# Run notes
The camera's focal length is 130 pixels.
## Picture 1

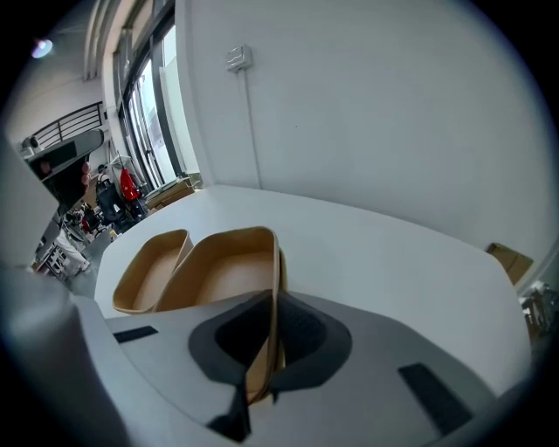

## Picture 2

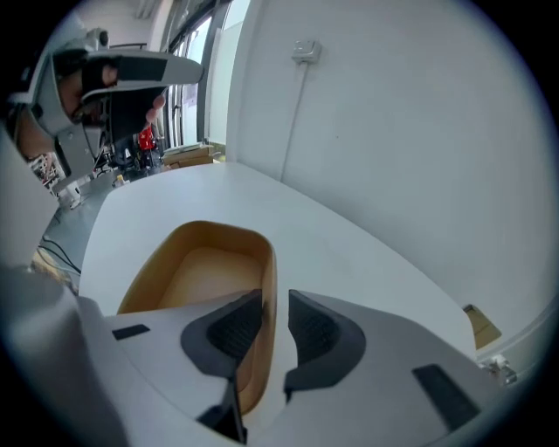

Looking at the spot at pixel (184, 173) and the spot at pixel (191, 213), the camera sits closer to the spot at pixel (191, 213).
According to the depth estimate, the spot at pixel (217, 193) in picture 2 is 0.37 m from the camera.
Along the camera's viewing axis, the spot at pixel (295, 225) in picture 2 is 0.31 m out.
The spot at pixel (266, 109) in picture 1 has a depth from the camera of 0.36 m.
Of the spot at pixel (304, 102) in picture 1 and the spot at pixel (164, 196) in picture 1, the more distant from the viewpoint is the spot at pixel (164, 196) in picture 1.
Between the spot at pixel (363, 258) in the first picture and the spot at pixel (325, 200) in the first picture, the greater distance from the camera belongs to the spot at pixel (325, 200) in the first picture.
